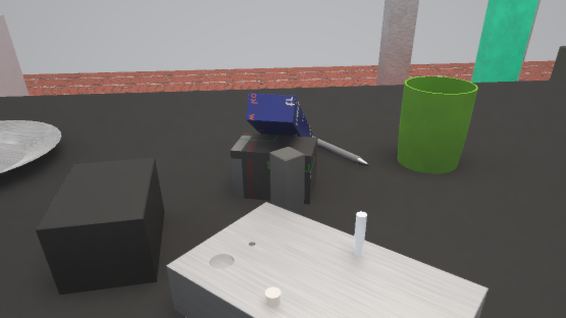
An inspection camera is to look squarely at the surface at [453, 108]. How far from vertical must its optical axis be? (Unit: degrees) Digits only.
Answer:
90
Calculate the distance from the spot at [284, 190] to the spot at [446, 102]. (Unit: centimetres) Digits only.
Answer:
19.7
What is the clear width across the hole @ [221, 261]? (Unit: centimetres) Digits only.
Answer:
1.6
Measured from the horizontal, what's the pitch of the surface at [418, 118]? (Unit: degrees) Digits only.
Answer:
89
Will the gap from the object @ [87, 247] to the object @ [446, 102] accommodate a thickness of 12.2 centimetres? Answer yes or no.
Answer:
Yes
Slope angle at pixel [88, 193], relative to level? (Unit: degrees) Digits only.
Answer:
0
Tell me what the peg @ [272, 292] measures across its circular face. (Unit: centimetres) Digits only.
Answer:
0.9
